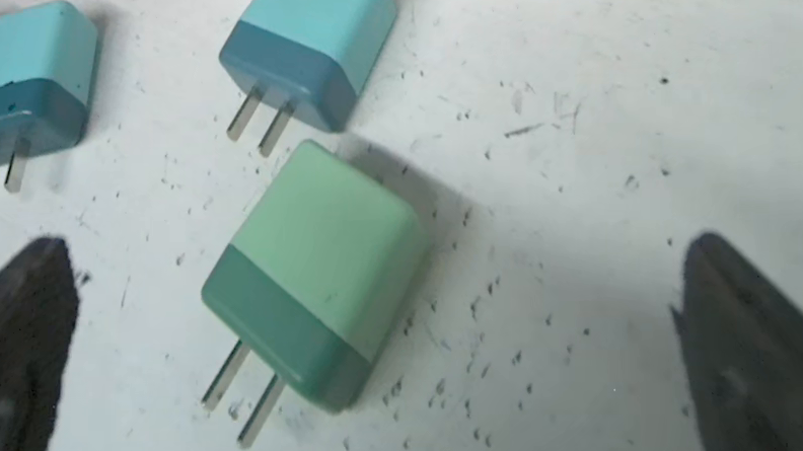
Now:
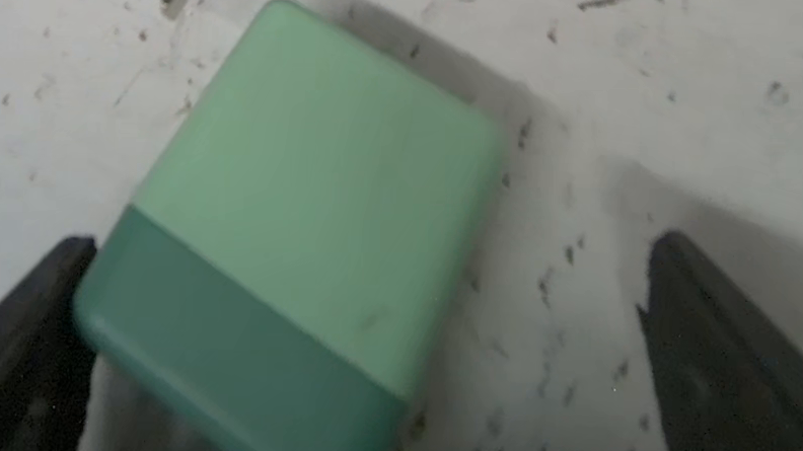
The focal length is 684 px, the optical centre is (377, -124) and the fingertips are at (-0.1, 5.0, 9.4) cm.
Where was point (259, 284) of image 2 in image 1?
[281, 280]
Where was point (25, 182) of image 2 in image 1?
[199, 255]
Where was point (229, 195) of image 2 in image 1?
[272, 239]
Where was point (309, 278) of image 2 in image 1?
[304, 278]
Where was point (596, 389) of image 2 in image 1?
[502, 367]
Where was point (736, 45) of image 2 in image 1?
[606, 152]
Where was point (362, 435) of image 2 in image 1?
[321, 352]
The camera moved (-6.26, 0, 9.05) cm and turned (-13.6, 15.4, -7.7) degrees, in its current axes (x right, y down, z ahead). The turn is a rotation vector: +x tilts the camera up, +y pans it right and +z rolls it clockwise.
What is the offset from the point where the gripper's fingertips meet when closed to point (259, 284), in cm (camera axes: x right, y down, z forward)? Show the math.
In image 1: (281, 280)
Lens distortion: small, but non-square pixels can throw off triangulation
Depth: about 8.1 cm
Right of the camera: about -1.4 cm
Down from the camera: about 4.6 cm
From the fingertips = (right, down, depth) - fingertips = (-1.4, 4.6, 8.1) - (-0.1, 5.0, 9.4) = (-1.3, -0.4, -1.3) cm
Between the fingers? maybe
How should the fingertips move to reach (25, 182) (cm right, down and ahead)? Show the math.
In image 1: (199, 255)
Lens distortion: small, but non-square pixels can throw off triangulation
Depth: about 11.0 cm
Right of the camera: about -5.7 cm
Down from the camera: about 4.6 cm
From the fingertips = (right, down, depth) - fingertips = (-5.7, 4.6, 11.0) - (-0.1, 5.0, 9.4) = (-5.6, -0.4, 1.6) cm
Between the fingers? no
